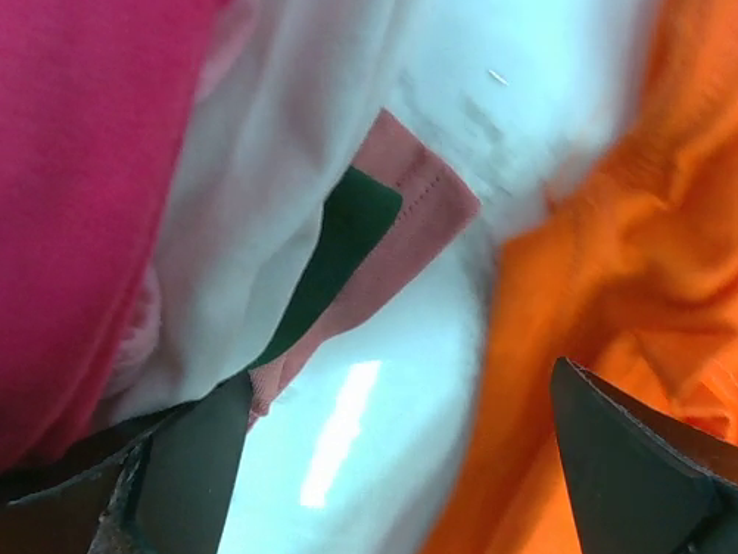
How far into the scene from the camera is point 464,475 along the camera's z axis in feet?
0.57

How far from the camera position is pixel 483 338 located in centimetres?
16.8

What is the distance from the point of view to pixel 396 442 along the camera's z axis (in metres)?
0.17

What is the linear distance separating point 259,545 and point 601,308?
12.4cm

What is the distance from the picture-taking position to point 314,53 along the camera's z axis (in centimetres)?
10.0

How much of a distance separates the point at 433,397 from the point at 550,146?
79 mm

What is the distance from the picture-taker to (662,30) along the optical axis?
0.14 m

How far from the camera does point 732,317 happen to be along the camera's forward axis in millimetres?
145

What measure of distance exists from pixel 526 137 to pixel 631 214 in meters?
0.03

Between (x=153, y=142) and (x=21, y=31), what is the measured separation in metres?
0.02

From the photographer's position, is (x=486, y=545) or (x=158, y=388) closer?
(x=158, y=388)

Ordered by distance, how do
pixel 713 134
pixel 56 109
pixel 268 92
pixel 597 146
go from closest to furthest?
pixel 56 109 → pixel 268 92 → pixel 713 134 → pixel 597 146

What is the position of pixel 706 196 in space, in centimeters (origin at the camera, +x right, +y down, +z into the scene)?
(8.5, -2.0, 14.0)

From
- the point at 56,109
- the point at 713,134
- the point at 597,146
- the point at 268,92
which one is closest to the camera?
the point at 56,109

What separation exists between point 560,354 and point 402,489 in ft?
0.21

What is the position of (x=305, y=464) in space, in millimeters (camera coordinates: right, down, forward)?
(-19, 56, 170)

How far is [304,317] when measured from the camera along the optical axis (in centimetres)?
12.8

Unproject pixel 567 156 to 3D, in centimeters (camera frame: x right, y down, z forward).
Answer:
(5.5, -3.3, 15.7)

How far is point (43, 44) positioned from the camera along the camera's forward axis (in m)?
0.08

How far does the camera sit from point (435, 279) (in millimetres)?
160

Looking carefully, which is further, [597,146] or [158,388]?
[597,146]

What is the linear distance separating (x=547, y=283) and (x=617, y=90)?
0.182 feet

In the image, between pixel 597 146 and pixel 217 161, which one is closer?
pixel 217 161
